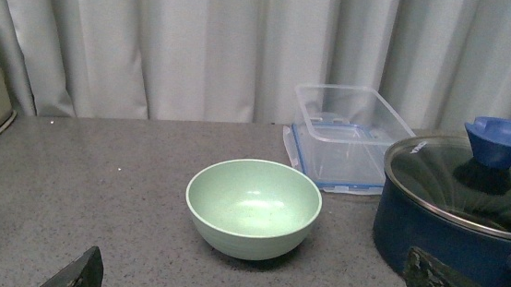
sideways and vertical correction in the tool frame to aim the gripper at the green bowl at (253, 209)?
right: 0.034 m; down: 0.179 m
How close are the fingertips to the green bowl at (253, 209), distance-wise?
0.327 m
